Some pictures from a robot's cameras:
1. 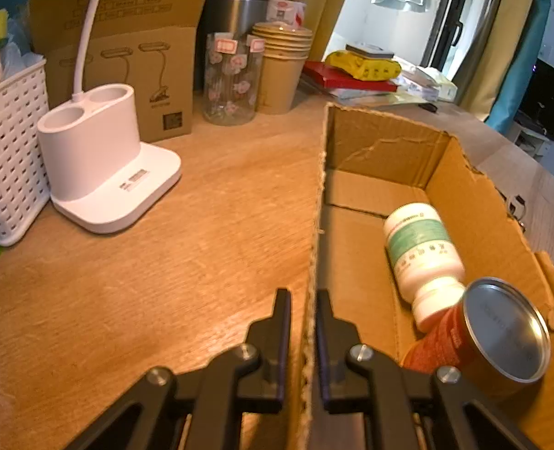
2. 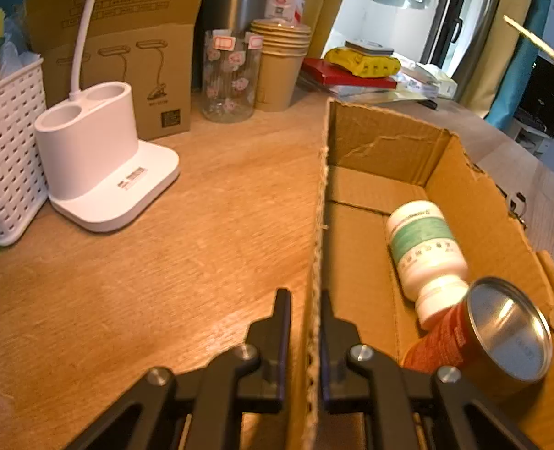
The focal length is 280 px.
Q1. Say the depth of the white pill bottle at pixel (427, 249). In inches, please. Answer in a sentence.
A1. The white pill bottle at pixel (427, 249) sits about 5.5in away.

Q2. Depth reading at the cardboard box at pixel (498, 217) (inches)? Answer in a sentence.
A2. The depth is 5.5in.

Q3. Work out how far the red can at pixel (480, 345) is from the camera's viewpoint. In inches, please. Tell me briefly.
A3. Depth: 2.8in.

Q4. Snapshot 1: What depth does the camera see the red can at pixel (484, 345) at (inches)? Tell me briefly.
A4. Looks like 2.9in.

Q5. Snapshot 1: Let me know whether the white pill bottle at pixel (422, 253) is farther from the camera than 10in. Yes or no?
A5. no

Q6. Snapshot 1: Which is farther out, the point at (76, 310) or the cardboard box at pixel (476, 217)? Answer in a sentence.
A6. It's the cardboard box at pixel (476, 217).

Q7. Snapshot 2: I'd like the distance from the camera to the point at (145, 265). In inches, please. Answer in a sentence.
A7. The camera is 6.2in from the point at (145, 265).

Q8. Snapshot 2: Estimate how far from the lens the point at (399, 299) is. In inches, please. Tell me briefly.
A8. Approximately 6.2in.

